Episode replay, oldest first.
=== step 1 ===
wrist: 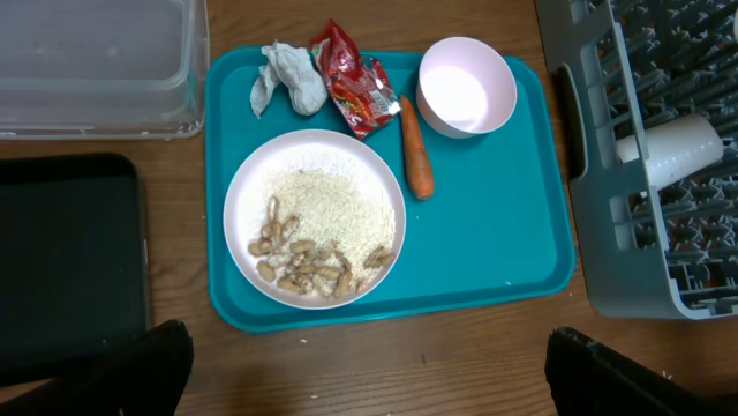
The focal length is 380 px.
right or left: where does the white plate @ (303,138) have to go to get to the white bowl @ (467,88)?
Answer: right
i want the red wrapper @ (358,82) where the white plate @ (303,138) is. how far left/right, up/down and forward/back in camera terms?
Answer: left: 5.7 centimetres, down: 7.0 centimetres, back: 3.1 centimetres
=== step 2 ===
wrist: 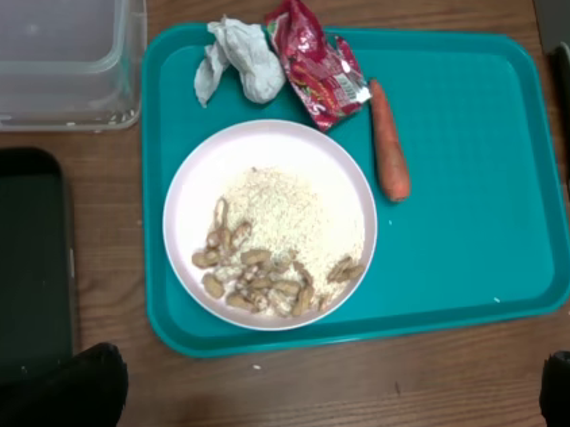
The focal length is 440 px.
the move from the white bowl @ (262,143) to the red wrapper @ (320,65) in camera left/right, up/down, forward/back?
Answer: right: 5.3 centimetres, up: 8.0 centimetres, forward: 2.4 centimetres
